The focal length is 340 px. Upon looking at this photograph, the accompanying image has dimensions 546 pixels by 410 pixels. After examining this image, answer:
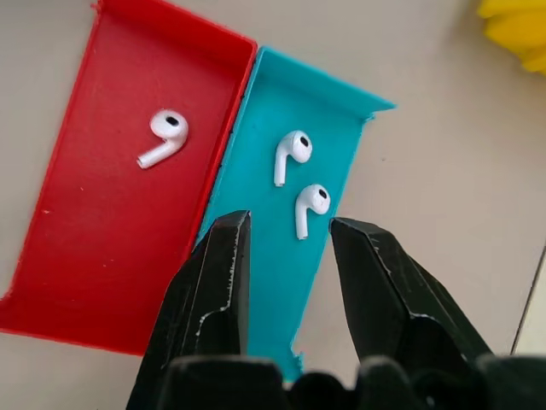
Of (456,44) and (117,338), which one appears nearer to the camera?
(117,338)

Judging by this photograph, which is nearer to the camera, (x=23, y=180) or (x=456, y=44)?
(x=23, y=180)

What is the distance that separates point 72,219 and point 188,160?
0.204ft

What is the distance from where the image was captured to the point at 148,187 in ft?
0.554

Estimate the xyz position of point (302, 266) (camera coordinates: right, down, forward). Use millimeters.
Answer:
(18, 35, 189)

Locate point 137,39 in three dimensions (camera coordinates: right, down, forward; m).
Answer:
(-0.064, -0.080, 0.163)

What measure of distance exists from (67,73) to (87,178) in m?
0.051

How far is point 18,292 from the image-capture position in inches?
6.23

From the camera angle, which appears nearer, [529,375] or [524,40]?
[529,375]

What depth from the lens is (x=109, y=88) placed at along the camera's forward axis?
0.162 meters

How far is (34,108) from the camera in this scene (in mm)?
158

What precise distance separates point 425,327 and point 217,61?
0.153 m

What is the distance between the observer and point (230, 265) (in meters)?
0.068

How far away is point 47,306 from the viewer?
158mm

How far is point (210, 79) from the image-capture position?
17.3 cm

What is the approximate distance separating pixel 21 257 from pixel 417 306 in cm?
17.3

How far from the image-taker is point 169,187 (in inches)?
6.75

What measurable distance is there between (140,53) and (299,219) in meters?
0.116

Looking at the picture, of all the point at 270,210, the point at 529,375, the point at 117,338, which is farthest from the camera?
the point at 270,210

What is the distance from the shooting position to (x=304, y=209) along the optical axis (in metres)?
0.183

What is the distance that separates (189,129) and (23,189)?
0.083m

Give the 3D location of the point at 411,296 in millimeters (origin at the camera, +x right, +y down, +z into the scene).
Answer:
(27, 17, 64)

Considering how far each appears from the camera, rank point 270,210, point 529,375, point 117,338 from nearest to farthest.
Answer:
point 529,375
point 117,338
point 270,210
